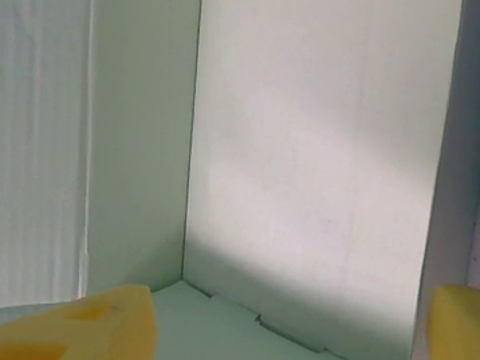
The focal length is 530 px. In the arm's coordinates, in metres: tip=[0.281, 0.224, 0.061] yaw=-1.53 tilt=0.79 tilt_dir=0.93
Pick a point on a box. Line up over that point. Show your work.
Box: at (177, 55)
Going straight down, the gripper lands at: (415, 250)
Error right in the picture ≈ -0.080 m
Error up in the picture ≈ 0.055 m
Picture right, in the arm's axes = (cos(yaw), sin(yaw)) = (cos(-1.53), sin(-1.53)) = (0.041, -0.999)
Picture up, in the arm's axes = (-sin(yaw), cos(yaw)) = (0.999, 0.041)
Move = error right × picture right + error up × picture up = -0.080 × (0.041, -0.999) + 0.055 × (0.999, 0.041) = (0.052, 0.082) m
New position = tip + move = (0.281, 0.224) + (0.052, 0.082) = (0.333, 0.306) m
Length of the move = √(0.052² + 0.082²) = 0.097 m
Lined up before moving (within 0.02 m)? 0.097 ≥ 0.02, so no
